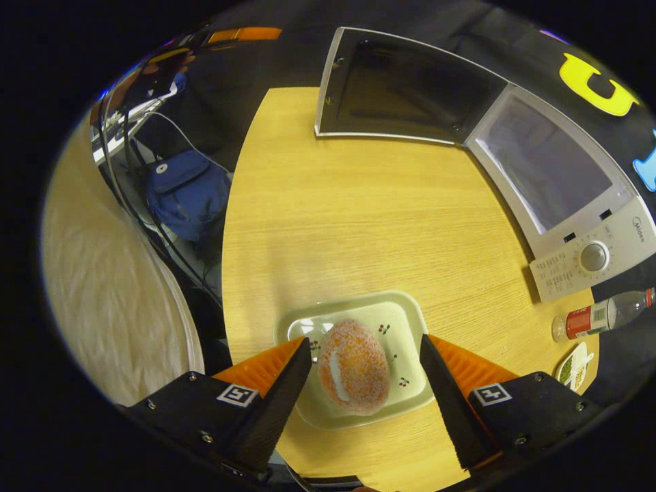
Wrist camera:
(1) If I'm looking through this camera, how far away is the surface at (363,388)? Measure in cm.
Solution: 13.2 centimeters.
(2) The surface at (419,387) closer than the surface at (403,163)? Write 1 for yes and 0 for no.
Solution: 1
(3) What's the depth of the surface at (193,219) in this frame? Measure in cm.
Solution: 60.4 centimeters.
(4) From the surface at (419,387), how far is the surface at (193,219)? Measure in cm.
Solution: 73.3 centimeters.
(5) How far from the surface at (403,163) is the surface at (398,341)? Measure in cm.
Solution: 30.4 centimeters.
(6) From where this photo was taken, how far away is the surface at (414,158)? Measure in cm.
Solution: 34.0 centimeters.
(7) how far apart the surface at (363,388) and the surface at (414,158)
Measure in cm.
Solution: 38.8 centimeters.
